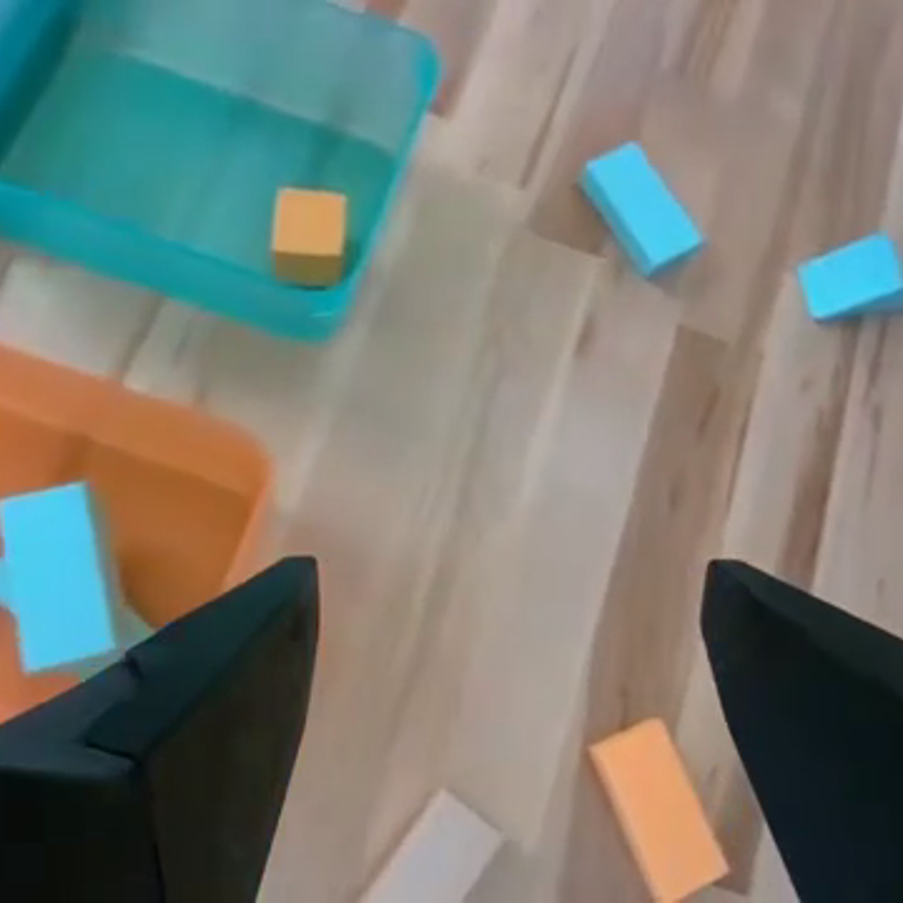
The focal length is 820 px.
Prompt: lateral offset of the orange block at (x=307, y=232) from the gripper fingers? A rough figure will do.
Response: Left 0.07 m

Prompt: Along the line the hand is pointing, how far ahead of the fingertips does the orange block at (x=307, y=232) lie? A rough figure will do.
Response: 0.25 m

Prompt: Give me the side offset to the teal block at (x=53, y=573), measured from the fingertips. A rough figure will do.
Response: Left 0.15 m

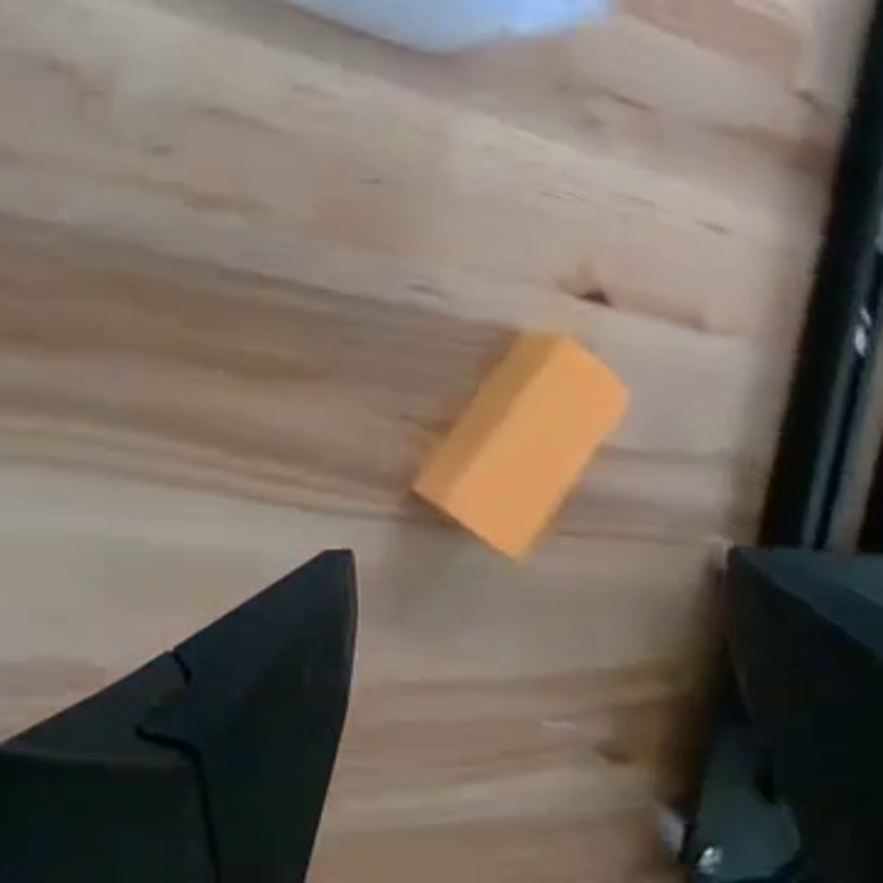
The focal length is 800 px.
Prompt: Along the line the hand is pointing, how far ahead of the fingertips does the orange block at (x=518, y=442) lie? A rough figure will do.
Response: 0.11 m

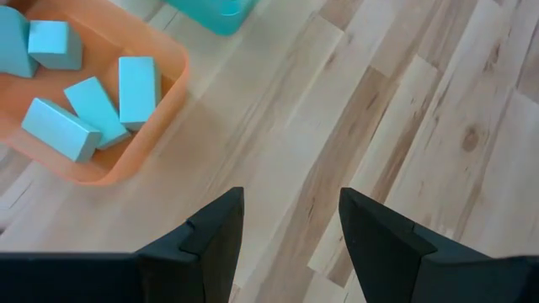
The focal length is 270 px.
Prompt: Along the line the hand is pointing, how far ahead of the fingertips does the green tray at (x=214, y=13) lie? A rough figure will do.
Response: 0.19 m

